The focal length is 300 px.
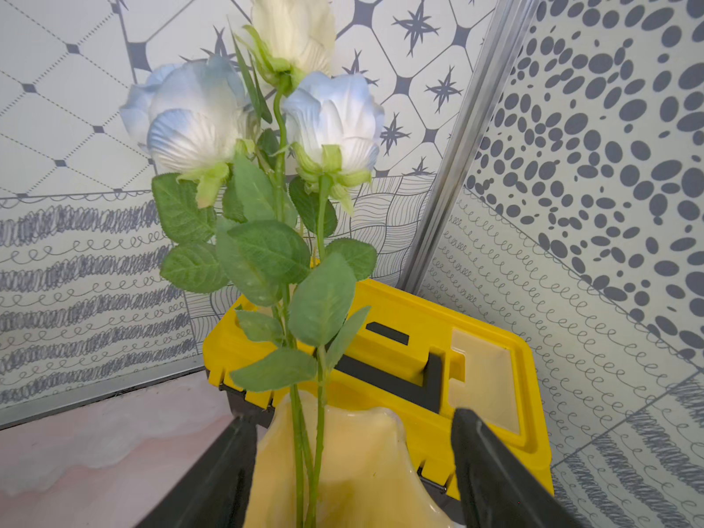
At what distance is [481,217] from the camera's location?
0.452 meters

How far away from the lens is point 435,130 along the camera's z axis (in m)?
0.424

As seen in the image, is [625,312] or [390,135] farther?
[390,135]

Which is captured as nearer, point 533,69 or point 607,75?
point 607,75

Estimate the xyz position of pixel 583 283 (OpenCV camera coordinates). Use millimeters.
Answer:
(264, 20, 338)

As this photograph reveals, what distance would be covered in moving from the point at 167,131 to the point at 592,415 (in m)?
0.491

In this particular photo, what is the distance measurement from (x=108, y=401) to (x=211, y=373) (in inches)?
8.33

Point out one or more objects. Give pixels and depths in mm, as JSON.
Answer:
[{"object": "yellow toolbox", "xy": [413, 316], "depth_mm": 358}, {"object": "cream vase", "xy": [357, 470], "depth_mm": 236}]

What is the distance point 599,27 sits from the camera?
0.956ft

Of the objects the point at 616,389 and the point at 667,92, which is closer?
the point at 667,92

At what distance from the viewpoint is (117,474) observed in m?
0.344

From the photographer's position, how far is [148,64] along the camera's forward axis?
244mm

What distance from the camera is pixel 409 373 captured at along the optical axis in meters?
0.320

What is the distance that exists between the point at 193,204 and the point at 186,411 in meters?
0.329

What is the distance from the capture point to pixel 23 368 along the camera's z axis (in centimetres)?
35.9

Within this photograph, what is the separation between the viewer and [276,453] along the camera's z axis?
19.5 centimetres

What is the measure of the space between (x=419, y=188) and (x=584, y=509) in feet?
1.506

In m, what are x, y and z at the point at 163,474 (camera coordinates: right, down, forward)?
(-0.222, 0.230, 0.352)
